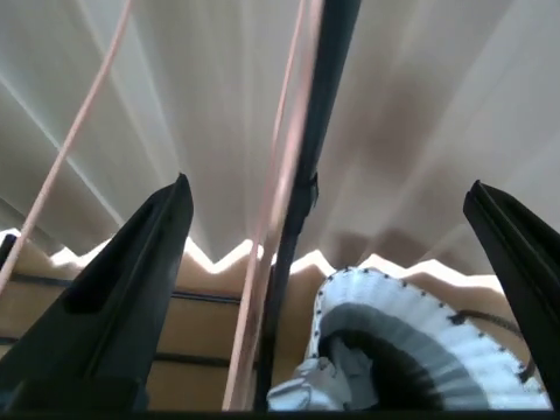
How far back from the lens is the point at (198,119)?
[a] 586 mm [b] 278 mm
a
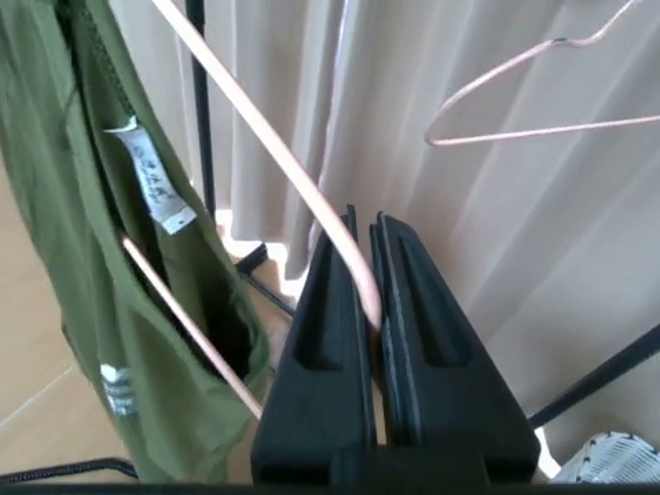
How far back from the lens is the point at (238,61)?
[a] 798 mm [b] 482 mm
a
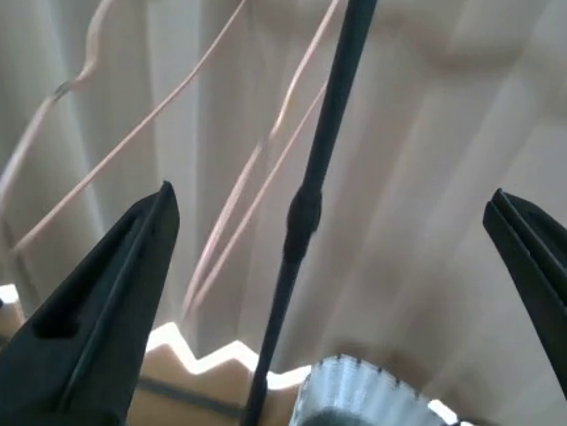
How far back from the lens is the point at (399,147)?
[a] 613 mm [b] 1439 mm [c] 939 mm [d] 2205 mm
a
